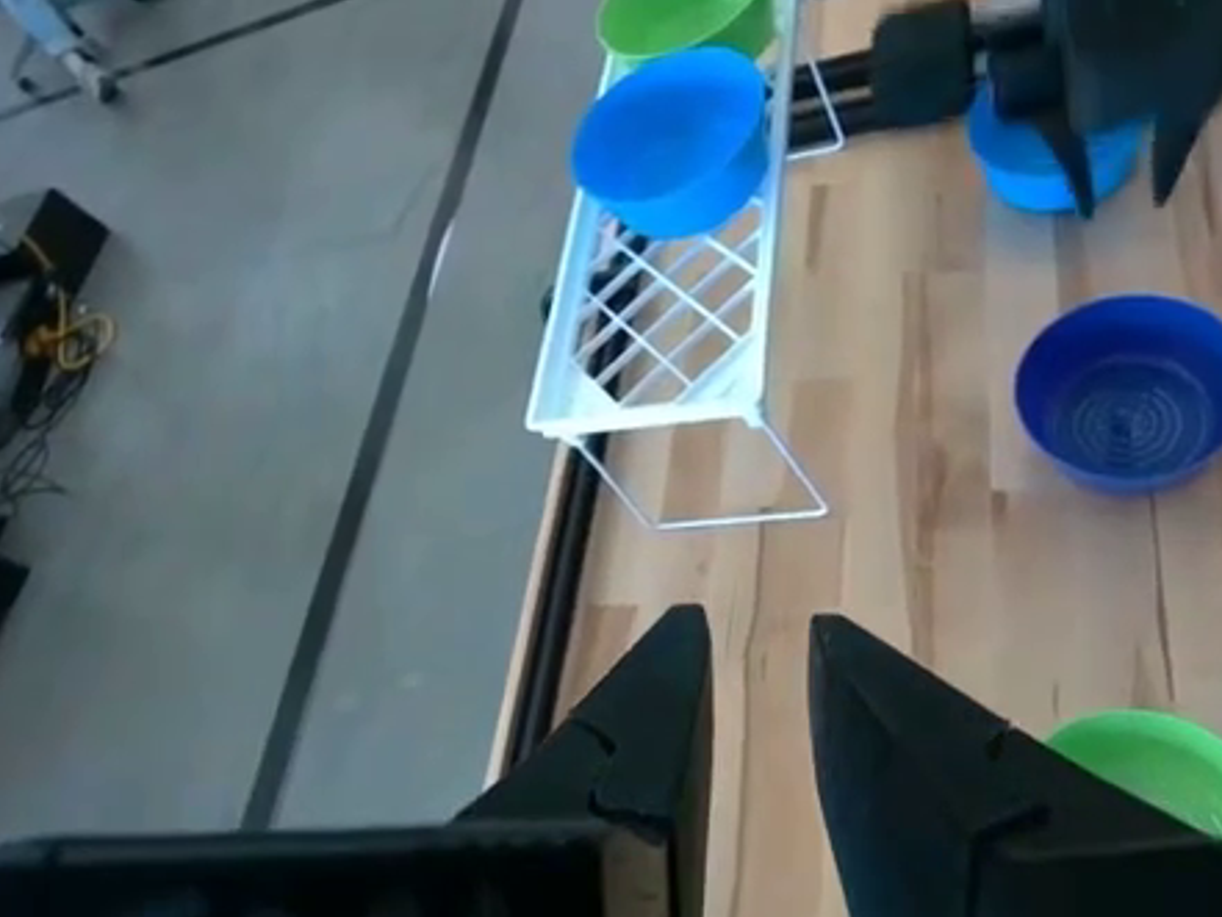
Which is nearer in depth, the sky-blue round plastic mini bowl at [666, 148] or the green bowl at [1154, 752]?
green bowl
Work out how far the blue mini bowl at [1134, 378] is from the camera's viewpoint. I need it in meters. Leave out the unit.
0.532
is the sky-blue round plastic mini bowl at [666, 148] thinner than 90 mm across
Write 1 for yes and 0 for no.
0
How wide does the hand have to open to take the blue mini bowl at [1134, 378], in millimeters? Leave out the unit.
114
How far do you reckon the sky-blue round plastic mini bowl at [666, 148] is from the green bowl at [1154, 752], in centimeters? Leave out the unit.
42.1
